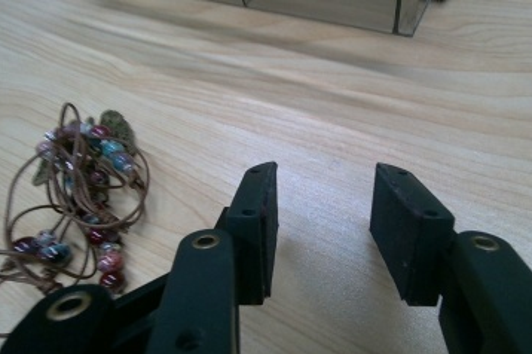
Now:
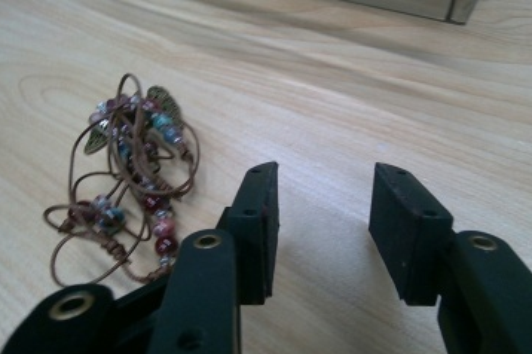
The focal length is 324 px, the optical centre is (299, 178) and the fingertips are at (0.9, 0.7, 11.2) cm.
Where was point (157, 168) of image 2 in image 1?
[105, 198]
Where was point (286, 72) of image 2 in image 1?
[242, 89]
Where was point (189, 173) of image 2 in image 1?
[139, 201]
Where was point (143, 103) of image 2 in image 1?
[92, 130]
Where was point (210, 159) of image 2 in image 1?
[162, 186]
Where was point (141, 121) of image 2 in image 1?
[85, 150]
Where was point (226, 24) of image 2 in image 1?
[184, 42]
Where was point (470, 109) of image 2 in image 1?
[426, 120]
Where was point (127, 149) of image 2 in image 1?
[72, 180]
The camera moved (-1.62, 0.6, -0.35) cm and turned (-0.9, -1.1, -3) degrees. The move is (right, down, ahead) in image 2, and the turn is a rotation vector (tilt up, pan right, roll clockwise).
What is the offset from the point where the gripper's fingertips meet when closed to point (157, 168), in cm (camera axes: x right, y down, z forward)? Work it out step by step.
In image 1: (105, 198)
Lens distortion: small
Corrected for the turn = (105, 198) rotated by (0.9, 1.1, 3) degrees = (113, 183)
Parallax in x = 113 - 157 = -44 px
Pixels from centre = 113 - 299 = -186 px
Depth = (focal length * move right - pixels from centre * move ahead) / parallax = (324 * (-1.62) - (-186) * (-0.35)) / (-44) = (-524.88 - 65.1) / (-44) = -589.98 / (-44) = 13.4 cm
Right of the camera = (x - centre x) * depth / focal length = (157 - 299) * 13.4 / 324 = -5.9 cm
Down from the camera = (y - centre y) * depth / focal length = (168 - 178) * 13.4 / 324 = -0.4 cm
Offset = (right, down, depth) - fingertips = (-5.9, -0.4, 13.4) - (0.9, 0.7, 11.2) = (-6.8, -1.1, 2.2) cm
Would the fingertips close on that exact spot? no
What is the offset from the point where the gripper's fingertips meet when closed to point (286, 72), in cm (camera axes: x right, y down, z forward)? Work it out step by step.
In image 1: (242, 89)
Lens distortion: small
Corrected for the turn = (242, 89) rotated by (0.9, 1.1, 3) degrees = (253, 81)
Parallax in x = 253 - 286 = -33 px
Pixels from centre = 253 - 299 = -46 px
Depth = (focal length * move right - pixels from centre * move ahead) / parallax = (324 * (-1.62) - (-46) * (-0.35)) / (-33) = (-524.88 - 16.1) / (-33) = -540.98 / (-33) = 16.4 cm
Right of the camera = (x - centre x) * depth / focal length = (286 - 299) * 16.4 / 324 = -0.7 cm
Down from the camera = (y - centre y) * depth / focal length = (72 - 178) * 16.4 / 324 = -5.4 cm
Offset = (right, down, depth) - fingertips = (-0.7, -5.4, 16.4) - (0.9, 0.7, 11.2) = (-1.6, -6.1, 5.2) cm
Would the fingertips close on that exact spot? no
